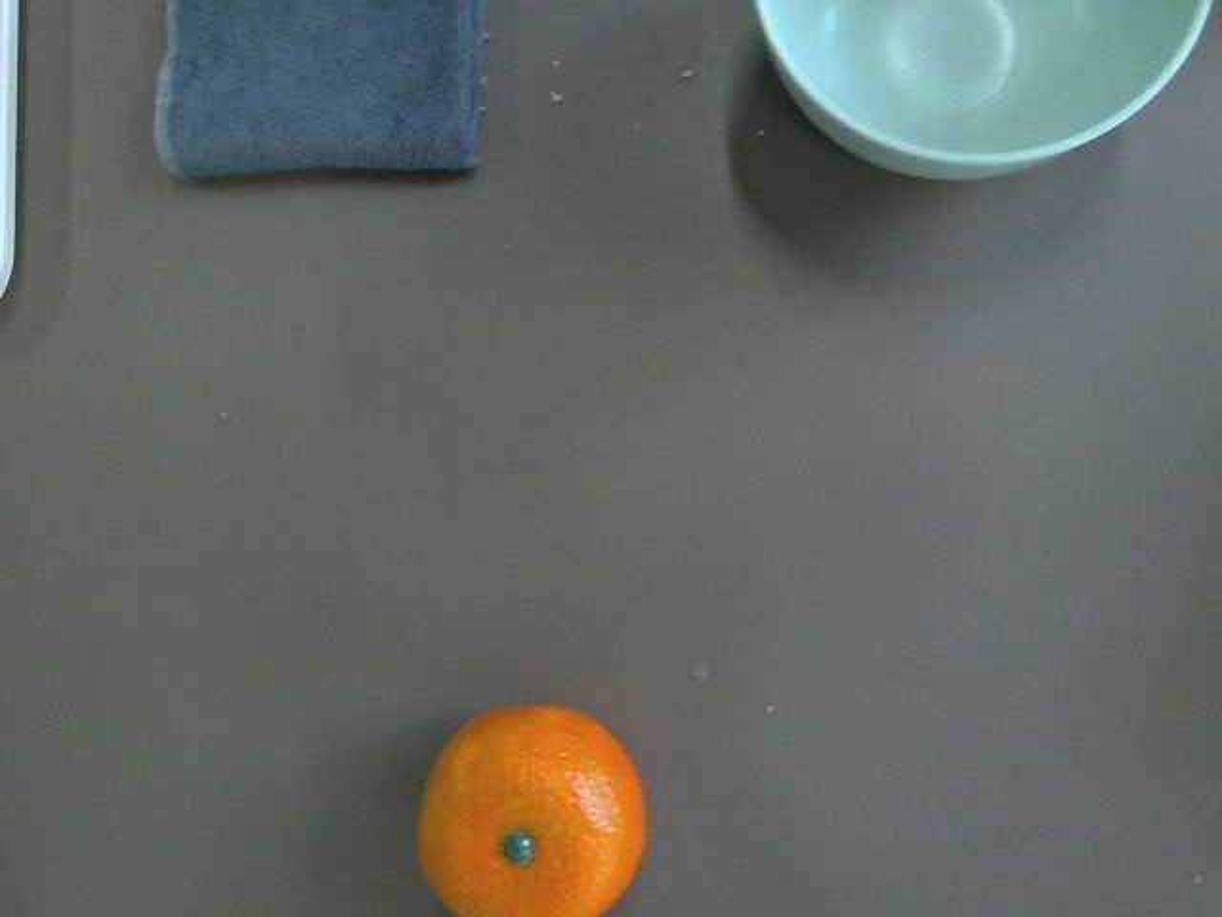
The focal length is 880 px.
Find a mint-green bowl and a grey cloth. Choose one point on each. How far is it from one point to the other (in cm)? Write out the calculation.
Mint-green bowl: at (974, 86), depth ≈ 30.3 cm
Grey cloth: at (316, 86), depth ≈ 33.3 cm
Offset across the image ≈ 23.7 cm
Depth offset = 33.3 - 30.3 = 3.0 cm
Distance = √(offset across the image² + depth offset²) = √(23.7² + 3.0²) = 23.9 cm
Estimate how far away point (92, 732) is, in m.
0.335
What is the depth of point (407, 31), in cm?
33.2
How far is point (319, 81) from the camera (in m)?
0.333
